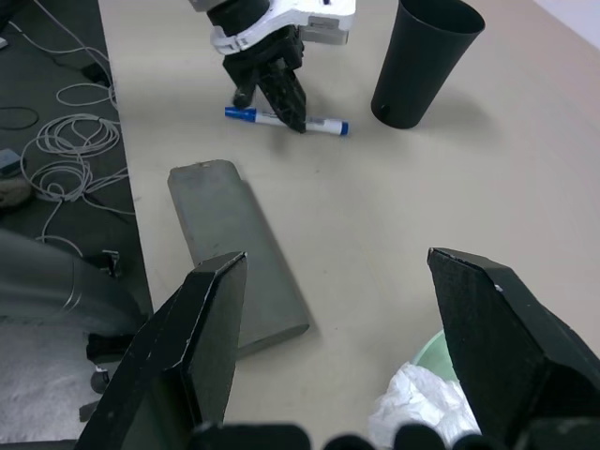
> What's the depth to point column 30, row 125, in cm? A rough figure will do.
Somewhere near 112 centimetres.
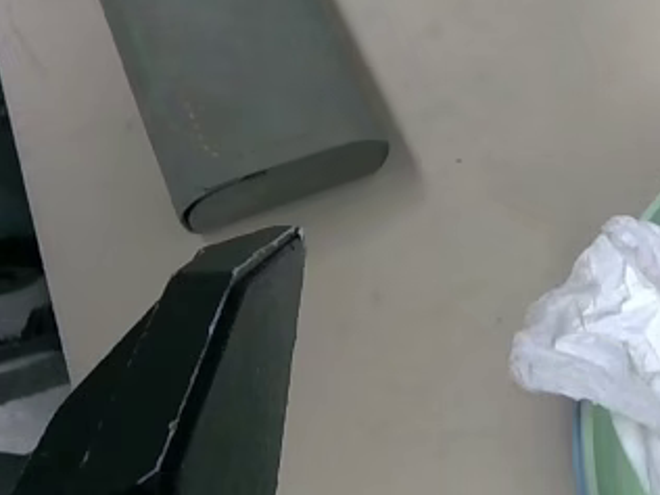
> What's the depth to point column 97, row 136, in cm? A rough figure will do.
Somewhere near 24 centimetres.
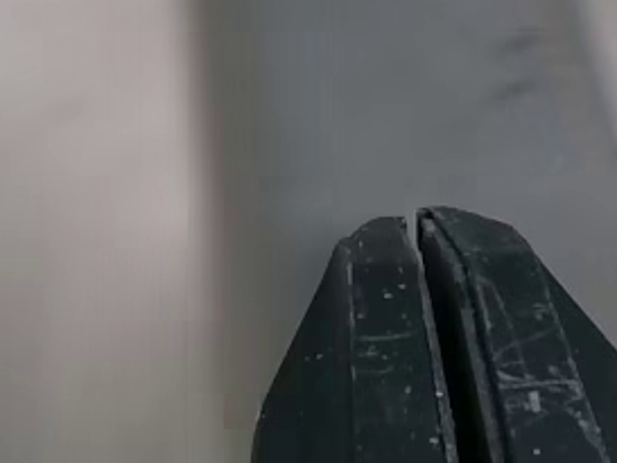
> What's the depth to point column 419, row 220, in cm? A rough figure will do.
Somewhere near 9 centimetres.
